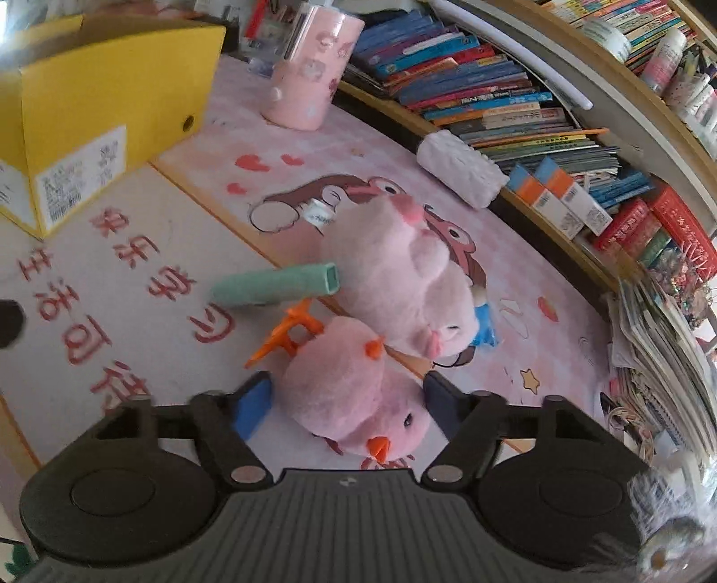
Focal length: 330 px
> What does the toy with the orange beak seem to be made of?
It seems to be made of soft, fuzzy plush fabric.
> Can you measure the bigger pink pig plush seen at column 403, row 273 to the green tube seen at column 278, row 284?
My estimate is 63 millimeters.
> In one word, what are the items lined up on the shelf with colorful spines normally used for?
Reading
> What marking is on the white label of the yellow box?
Black printed codes and text
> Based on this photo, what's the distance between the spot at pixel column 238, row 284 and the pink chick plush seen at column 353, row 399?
82 millimeters
